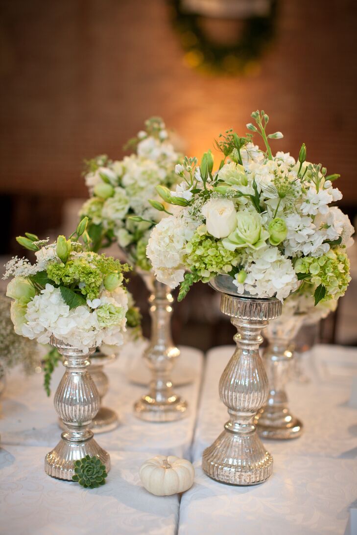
The distance separating the green foliage sprig at (x=50, y=368) and the vase pedestal base at (x=237, y=459) is roughly 0.3 m.
A string stretched from the floral centerpiece arrangement at (x=131, y=235) to the silver mercury glass vase at (x=242, y=392) would measure 0.3 m.
The range from the camera to the white pumpkin is 1.1 m.
The distance between the lens and the vase pedestal base at (x=237, y=459) is 1.2 m.
Measured from the camera, the green foliage sprig at (x=50, y=368) is 1.3 m away.
In camera coordinates, the silver mercury glass vase at (x=242, y=392) has a depth of 1.2 m.
The distance from the camera to the surface at (x=54, y=429) is 1.3 m.
The floral centerpiece arrangement at (x=131, y=235) is at a depth of 1.4 m.
